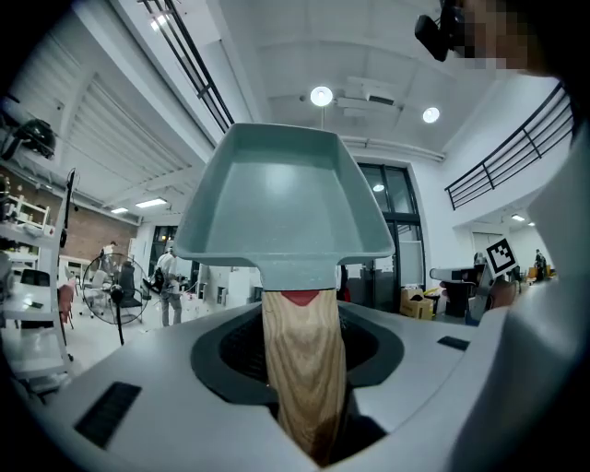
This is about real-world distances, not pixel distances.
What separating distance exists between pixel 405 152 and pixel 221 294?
728.9 cm

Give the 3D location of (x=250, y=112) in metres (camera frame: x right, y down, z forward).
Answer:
(-1.262, -3.412, 3.054)

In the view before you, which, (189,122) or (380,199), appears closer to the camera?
(189,122)

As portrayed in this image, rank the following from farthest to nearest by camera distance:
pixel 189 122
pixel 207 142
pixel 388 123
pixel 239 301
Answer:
pixel 388 123 > pixel 239 301 > pixel 207 142 > pixel 189 122

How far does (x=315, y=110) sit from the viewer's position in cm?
369.5

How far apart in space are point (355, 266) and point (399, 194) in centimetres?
304.3

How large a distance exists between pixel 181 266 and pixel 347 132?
765.7cm

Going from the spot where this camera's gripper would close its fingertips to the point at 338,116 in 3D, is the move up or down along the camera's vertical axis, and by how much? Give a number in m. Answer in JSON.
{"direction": "up", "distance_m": 3.907}

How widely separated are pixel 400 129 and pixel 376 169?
1.788 m

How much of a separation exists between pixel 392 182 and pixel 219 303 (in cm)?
650.5

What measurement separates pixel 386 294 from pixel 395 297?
0.953 feet

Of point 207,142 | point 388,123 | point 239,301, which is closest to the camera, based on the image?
point 207,142

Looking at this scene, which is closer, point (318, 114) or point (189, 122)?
point (189, 122)

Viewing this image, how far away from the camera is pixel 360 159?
13.773ft

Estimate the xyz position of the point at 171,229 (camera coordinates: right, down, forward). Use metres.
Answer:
(-4.920, -0.236, 4.489)

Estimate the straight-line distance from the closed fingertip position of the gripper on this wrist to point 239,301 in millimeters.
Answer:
3381

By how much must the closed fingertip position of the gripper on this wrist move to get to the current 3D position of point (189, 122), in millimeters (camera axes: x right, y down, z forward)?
(-1209, -1334, 977)

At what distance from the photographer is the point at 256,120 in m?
3.326

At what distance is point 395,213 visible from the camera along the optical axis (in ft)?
12.481

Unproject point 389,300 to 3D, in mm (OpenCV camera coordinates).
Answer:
(2649, 1867, 3291)

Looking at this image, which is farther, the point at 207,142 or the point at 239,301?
the point at 239,301

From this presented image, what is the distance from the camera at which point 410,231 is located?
3.763 m

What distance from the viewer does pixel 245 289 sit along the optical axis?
293.2 cm

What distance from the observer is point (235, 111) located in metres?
2.388

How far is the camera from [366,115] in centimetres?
328.7

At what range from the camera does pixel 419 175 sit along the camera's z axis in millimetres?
3781

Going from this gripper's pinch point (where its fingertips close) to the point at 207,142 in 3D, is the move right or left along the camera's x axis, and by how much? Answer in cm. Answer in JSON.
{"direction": "left", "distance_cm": 116.1}
